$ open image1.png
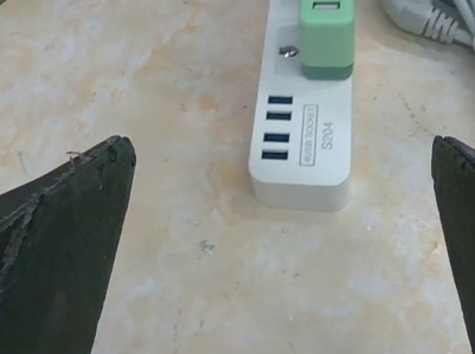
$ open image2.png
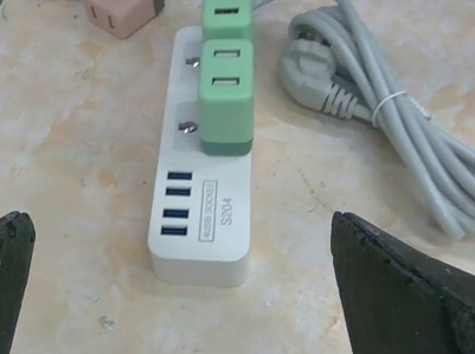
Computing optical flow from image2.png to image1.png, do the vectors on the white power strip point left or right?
Right
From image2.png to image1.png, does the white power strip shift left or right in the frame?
Right
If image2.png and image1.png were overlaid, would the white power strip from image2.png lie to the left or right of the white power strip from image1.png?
Left
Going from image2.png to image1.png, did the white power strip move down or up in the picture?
Up
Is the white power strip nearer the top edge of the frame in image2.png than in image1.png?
No
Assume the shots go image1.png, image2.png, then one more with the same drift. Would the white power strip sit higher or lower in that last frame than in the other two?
Lower
